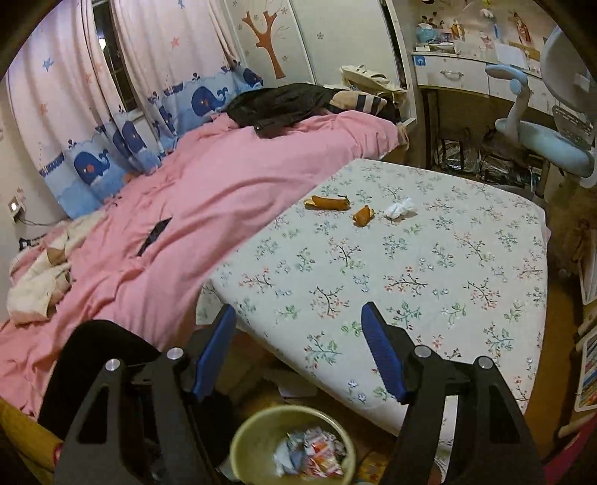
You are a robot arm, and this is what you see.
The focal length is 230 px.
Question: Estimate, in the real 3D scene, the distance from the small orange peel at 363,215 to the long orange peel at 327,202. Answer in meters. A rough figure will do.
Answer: 0.09 m

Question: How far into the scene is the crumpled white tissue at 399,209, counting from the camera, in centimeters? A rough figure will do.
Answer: 37 cm

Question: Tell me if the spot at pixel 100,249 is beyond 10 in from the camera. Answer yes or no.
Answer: yes

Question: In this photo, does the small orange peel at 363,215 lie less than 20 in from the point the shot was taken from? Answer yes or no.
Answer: yes

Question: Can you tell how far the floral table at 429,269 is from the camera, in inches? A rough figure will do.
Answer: 11 in

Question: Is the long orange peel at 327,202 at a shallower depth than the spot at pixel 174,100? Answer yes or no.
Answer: yes

